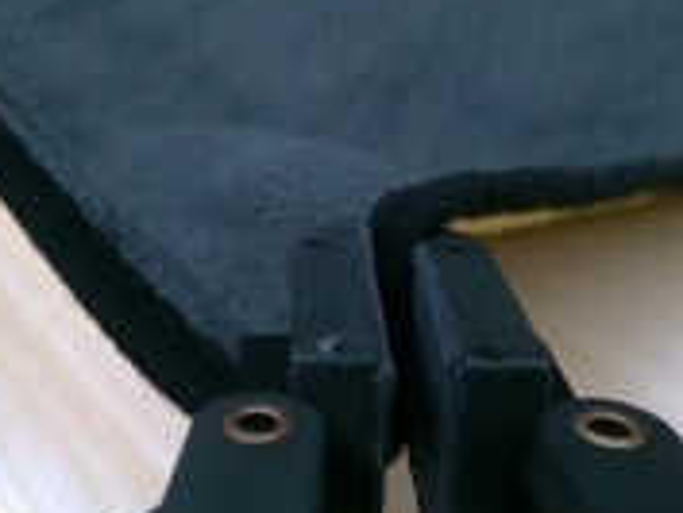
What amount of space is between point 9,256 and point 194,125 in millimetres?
58

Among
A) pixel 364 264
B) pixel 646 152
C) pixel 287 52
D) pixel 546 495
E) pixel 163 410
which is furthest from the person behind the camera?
pixel 287 52

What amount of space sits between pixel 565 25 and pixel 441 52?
3.5 centimetres

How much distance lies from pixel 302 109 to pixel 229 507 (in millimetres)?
170

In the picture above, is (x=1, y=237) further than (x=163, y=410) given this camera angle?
Yes

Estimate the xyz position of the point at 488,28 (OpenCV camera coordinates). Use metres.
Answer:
(0.041, -0.064, 0.236)

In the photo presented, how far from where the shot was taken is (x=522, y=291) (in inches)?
7.39

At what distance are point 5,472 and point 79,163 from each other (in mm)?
77

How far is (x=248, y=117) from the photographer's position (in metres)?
0.220

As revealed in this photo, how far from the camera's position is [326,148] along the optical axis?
0.210 m

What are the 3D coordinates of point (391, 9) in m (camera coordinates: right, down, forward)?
(0.014, -0.072, 0.244)

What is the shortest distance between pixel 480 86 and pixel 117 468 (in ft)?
0.431

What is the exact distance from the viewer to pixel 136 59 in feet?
0.773

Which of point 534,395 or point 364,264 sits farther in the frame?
point 364,264

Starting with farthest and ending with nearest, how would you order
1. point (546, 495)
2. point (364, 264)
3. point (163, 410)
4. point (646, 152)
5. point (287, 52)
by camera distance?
point (287, 52), point (646, 152), point (163, 410), point (364, 264), point (546, 495)

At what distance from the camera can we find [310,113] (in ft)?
0.723

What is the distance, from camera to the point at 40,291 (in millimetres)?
199

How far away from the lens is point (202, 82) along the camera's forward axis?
0.230 m

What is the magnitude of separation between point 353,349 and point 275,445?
0.046ft

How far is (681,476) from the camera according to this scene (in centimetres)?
6.5

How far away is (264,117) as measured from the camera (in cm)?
22.0

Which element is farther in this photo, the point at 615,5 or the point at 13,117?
the point at 615,5

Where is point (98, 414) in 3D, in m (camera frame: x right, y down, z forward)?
(-0.052, 0.034, 0.179)
